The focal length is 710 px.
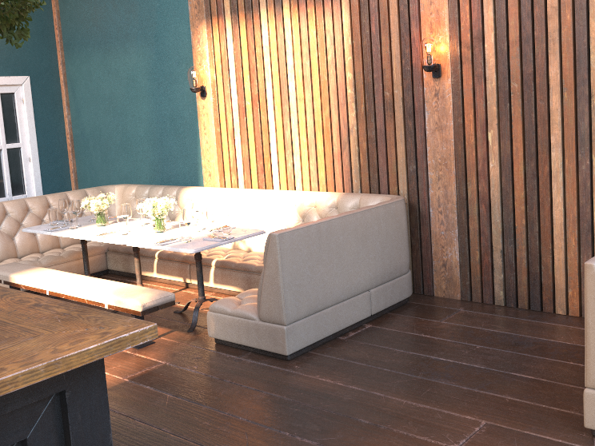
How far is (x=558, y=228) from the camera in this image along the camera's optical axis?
16.7 feet

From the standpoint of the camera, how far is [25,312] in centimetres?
259

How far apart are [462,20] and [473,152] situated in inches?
39.6

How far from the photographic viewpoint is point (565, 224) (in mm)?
5084

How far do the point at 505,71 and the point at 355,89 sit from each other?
4.55 feet

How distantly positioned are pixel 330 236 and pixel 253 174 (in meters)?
2.27

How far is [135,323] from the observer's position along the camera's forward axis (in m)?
2.36

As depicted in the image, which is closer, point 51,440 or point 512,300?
point 51,440

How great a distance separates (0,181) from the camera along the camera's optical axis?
28.2 feet

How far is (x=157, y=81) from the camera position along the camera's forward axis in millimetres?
7839

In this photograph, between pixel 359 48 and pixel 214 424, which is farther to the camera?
pixel 359 48

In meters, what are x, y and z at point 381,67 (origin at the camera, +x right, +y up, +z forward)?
(0.70, 1.30, 5.82)

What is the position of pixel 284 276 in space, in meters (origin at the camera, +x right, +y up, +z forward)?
(-0.08, -0.34, 4.58)

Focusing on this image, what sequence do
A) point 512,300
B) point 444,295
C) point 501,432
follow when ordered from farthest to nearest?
point 444,295, point 512,300, point 501,432

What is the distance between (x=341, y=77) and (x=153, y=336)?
4196 millimetres

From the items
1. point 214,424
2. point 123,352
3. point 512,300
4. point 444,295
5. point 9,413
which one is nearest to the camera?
point 9,413

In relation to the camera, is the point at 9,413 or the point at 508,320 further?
the point at 508,320

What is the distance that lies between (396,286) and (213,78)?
2999 millimetres

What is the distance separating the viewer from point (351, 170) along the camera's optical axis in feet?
20.5

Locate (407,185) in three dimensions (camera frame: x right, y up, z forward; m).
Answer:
(0.92, 0.32, 5.87)

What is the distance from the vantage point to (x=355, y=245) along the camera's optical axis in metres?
5.14

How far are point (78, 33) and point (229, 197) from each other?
11.0 ft

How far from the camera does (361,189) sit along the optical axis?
620 centimetres
